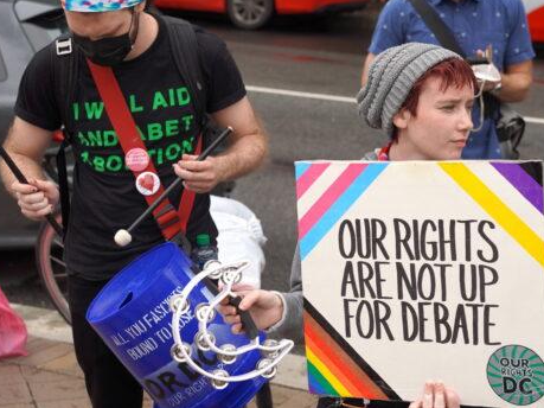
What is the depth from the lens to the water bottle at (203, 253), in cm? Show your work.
Edges: (202, 233), (202, 269)
Physical size across the view ≈ 11.0 cm
Apparent size = 269 - 233 = 36 px
Focal length ≈ 1230 px
Distance = focal length * physical size / apparent size = 1230 * 11.0 / 36 = 375.8 cm
